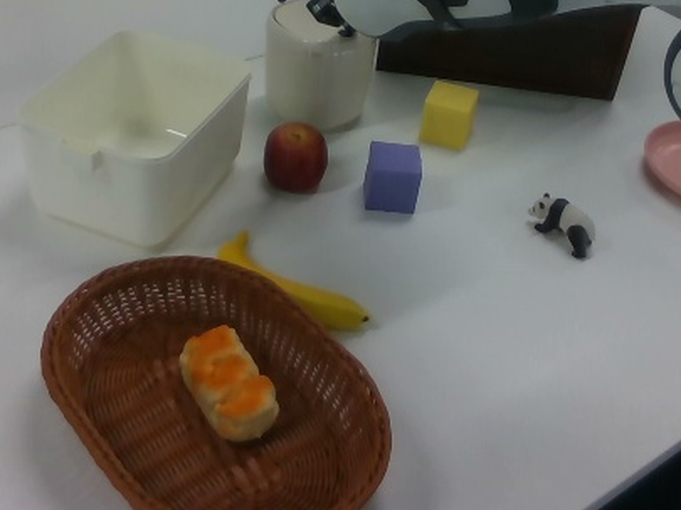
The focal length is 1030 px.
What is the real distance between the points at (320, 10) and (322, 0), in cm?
1.2
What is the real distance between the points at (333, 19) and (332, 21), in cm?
0.3
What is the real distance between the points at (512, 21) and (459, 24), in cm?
5.6
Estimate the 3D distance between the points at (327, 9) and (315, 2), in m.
0.016
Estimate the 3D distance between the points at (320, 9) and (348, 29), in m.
0.091
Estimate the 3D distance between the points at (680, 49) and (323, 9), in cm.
57.2
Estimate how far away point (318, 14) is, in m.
1.197
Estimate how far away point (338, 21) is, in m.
1.237
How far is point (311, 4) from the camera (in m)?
1.202
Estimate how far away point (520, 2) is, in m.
0.837
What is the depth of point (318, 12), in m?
1.197
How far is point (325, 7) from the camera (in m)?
1.203
